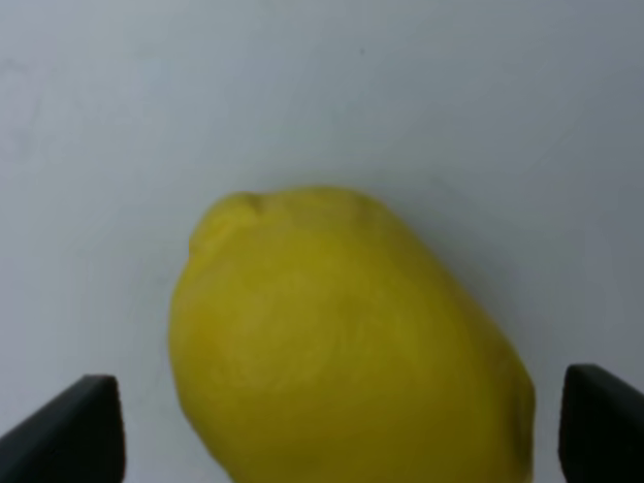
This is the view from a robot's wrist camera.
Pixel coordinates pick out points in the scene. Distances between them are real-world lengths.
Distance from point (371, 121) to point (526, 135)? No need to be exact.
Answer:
4 cm
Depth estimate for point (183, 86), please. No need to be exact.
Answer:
16 cm
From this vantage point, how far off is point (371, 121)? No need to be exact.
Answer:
17 cm
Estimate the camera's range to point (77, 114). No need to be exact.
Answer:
16 cm
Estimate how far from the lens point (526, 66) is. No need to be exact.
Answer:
17 cm
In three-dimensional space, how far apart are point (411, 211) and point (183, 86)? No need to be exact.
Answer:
7 cm
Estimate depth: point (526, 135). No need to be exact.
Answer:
17 cm
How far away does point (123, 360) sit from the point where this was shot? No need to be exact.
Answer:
18 cm
